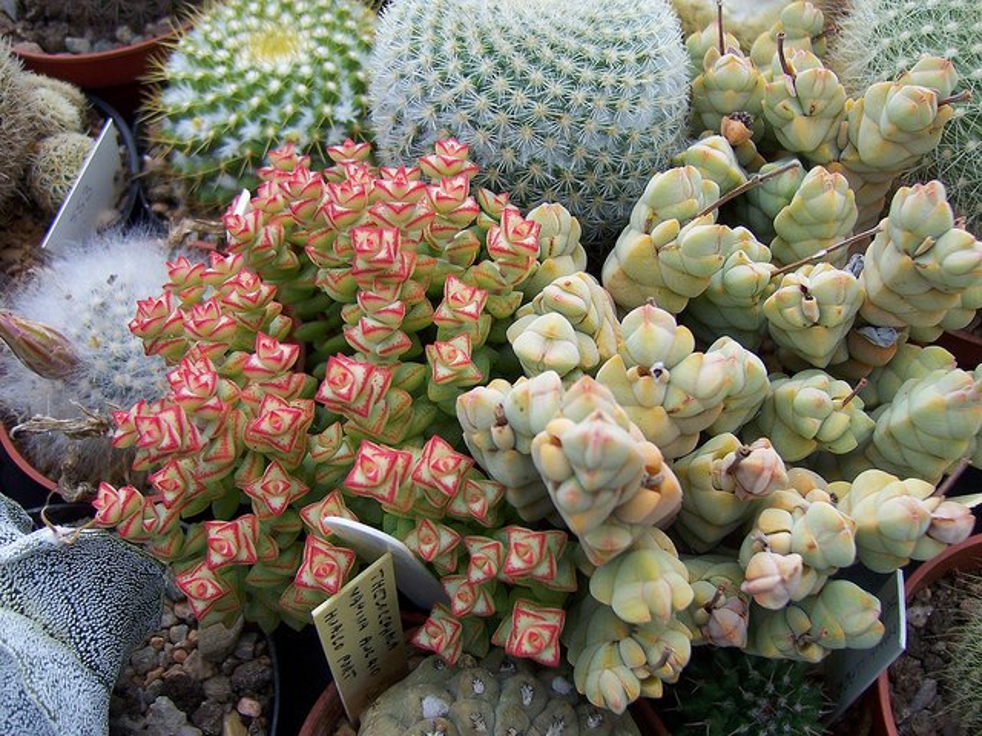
In the depth comparison of the dried stem @ (827, 250) and the terracotta pot @ (105, 69), the closer one is the dried stem.
The range from the camera to the white plastic label @ (89, 195) is 49.6 centimeters.
The handwritten plant label @ (364, 637) lies at roughly 36.6 centimeters from the camera.
